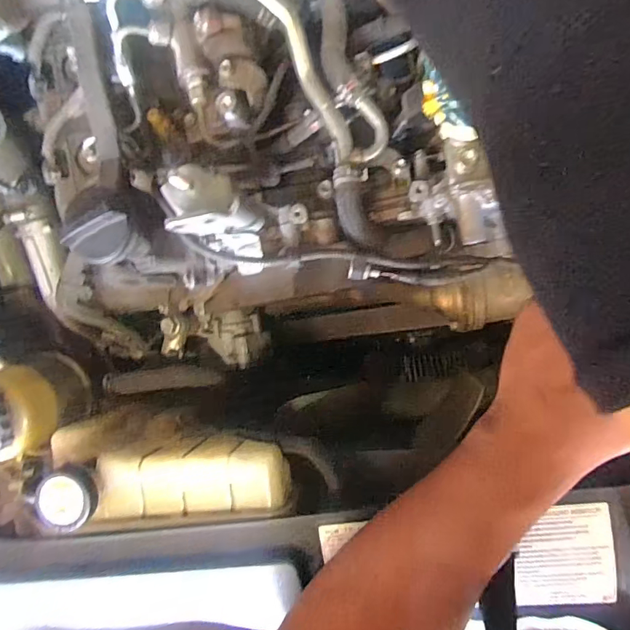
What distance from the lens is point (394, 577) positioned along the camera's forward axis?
0.979ft

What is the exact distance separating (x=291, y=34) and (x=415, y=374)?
1.303 ft

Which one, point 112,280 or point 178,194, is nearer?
point 178,194

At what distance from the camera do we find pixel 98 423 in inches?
17.80

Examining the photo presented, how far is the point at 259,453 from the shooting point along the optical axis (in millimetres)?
388

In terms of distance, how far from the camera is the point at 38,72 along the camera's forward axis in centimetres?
50.3

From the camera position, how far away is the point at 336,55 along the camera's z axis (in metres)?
0.429

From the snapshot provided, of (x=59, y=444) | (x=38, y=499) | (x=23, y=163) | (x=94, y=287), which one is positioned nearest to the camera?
(x=38, y=499)

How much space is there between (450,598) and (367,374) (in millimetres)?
330

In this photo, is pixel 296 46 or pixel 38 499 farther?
pixel 296 46

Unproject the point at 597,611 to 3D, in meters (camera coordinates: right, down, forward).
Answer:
(0.204, 0.215, 0.338)

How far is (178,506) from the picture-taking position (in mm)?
390

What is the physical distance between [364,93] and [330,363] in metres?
0.323

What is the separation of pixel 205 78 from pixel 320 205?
162 mm

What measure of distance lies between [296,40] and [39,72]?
0.954 feet

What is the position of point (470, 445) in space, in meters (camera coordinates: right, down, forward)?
(0.100, 0.084, 0.301)

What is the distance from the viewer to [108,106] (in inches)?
17.37

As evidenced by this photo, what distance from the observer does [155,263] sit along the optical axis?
1.387 ft

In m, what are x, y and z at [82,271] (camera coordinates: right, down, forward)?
(-0.221, -0.041, 0.443)

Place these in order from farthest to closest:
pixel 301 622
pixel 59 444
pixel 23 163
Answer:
pixel 23 163 → pixel 59 444 → pixel 301 622

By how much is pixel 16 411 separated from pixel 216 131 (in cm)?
31.3

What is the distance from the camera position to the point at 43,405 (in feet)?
1.424

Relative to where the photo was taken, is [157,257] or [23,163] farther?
[23,163]
